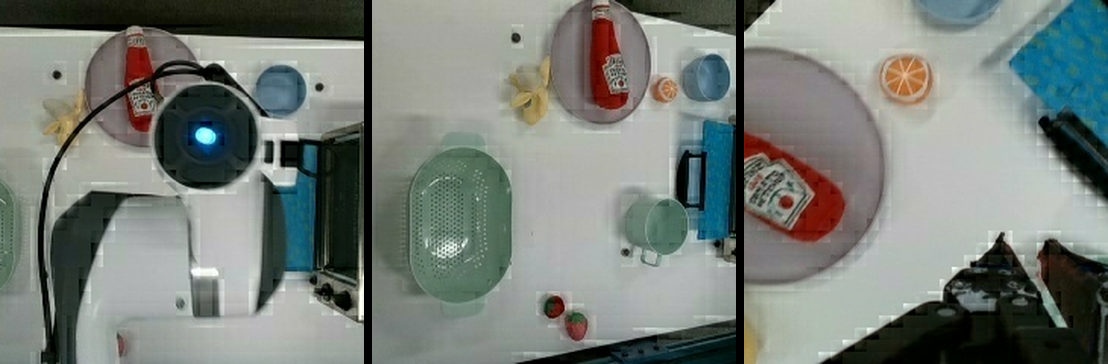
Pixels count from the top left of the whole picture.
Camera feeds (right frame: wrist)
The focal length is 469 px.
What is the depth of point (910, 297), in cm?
53.7
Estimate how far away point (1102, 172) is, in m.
0.519
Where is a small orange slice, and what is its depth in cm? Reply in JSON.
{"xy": [905, 76], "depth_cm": 52.1}
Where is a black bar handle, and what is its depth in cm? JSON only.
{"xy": [1098, 162], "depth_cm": 51.7}
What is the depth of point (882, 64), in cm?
52.3
